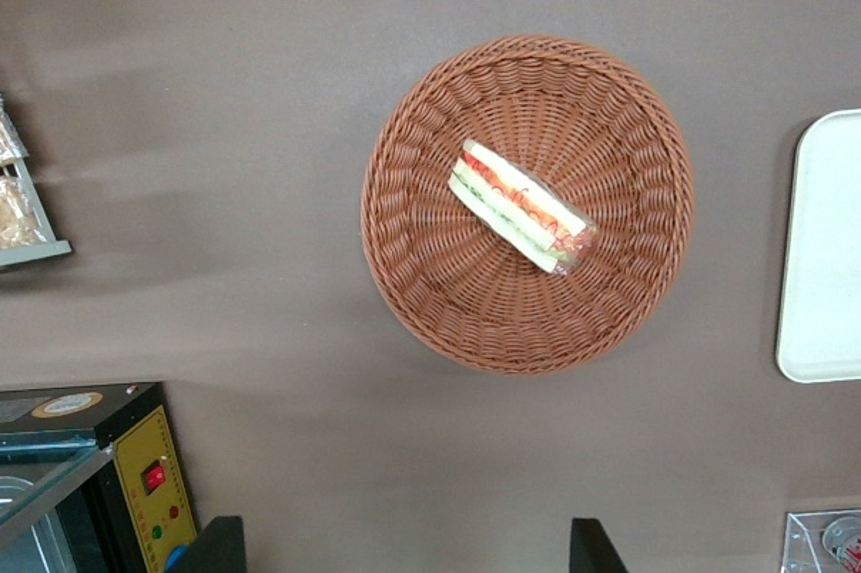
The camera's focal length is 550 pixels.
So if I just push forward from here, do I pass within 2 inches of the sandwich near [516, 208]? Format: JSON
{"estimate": false}

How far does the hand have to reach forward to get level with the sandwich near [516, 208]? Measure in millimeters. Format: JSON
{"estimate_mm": 310}

